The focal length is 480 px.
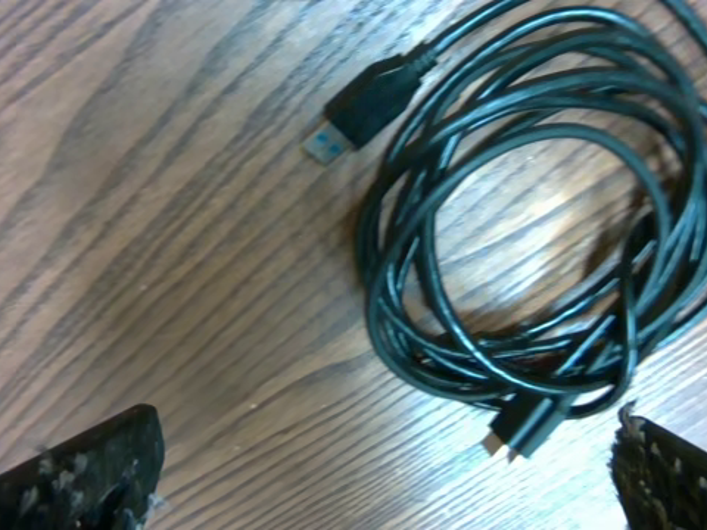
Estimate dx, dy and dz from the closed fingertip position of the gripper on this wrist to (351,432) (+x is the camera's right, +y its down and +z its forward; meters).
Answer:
(-0.008, 0.033, 0.096)

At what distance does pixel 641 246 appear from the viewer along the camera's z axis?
0.510 feet

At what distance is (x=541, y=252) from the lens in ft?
0.563

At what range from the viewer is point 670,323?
0.163 meters

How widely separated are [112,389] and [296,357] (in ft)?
0.225

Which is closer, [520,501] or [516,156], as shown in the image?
[516,156]

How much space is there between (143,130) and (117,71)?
19 mm

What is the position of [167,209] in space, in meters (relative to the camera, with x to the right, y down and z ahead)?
(-0.062, -0.019, 0.167)

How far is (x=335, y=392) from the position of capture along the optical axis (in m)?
0.186

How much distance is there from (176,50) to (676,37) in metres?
0.165

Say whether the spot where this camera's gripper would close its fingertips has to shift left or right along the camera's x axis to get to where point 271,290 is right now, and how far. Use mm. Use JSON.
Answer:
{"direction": "left", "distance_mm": 36}

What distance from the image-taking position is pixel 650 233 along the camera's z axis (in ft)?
0.511

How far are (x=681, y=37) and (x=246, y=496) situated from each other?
23.5 cm

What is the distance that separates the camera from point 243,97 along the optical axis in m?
0.157

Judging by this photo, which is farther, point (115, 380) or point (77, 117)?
point (115, 380)

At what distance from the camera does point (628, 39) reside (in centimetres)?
14.4

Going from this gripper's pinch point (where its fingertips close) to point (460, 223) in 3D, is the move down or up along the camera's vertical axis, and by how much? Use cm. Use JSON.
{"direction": "up", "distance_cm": 4.9}

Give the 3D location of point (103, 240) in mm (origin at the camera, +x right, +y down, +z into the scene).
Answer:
(-84, -8, 169)

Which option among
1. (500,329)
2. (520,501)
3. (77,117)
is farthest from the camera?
(520,501)

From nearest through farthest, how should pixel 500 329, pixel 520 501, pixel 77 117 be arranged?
pixel 77 117 → pixel 500 329 → pixel 520 501

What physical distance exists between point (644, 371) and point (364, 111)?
15.3 centimetres

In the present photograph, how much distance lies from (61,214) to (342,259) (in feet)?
0.309

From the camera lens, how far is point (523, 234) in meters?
0.170

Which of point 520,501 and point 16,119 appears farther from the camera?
point 520,501

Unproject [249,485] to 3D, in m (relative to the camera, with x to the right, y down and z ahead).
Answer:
(-0.041, 0.089, 0.196)

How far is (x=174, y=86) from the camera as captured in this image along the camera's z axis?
156 millimetres

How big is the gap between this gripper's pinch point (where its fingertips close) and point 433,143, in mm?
89
